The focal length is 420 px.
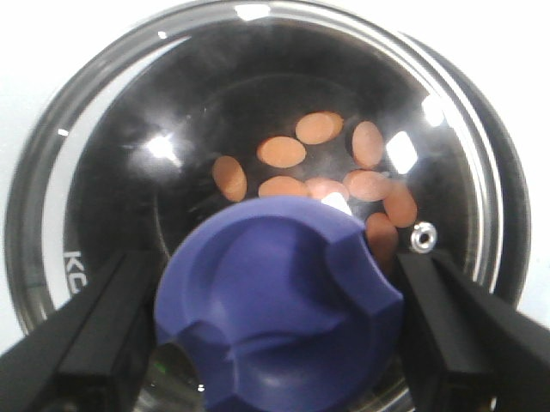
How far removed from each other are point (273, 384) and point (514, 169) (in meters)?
0.169

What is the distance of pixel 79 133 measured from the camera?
7.96 inches

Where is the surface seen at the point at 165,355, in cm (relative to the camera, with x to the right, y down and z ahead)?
(-3.1, 4.7, 11.9)

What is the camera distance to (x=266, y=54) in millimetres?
217

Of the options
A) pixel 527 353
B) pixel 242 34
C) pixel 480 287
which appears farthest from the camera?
pixel 242 34

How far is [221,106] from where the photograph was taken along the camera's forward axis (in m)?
0.222

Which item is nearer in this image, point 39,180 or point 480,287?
point 480,287

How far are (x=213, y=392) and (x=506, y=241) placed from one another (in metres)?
0.163

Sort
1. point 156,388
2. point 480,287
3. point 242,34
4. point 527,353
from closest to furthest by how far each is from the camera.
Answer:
point 527,353
point 480,287
point 156,388
point 242,34

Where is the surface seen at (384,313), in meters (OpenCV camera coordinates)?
(0.025, 0.029, 0.098)

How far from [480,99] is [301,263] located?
0.543 ft

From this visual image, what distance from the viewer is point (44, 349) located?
77 mm

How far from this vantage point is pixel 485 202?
22.2 centimetres

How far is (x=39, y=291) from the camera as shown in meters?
0.205

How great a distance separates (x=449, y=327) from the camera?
89 millimetres

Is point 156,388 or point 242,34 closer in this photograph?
point 156,388

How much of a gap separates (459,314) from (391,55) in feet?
0.515

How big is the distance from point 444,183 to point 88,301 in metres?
0.189

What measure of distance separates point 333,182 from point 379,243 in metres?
0.042

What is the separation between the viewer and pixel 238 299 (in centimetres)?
10.6

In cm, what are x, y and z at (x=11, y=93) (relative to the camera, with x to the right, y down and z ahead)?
(-13.4, -4.8, 21.6)

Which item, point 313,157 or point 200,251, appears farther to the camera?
point 313,157

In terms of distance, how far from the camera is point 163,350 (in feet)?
0.345
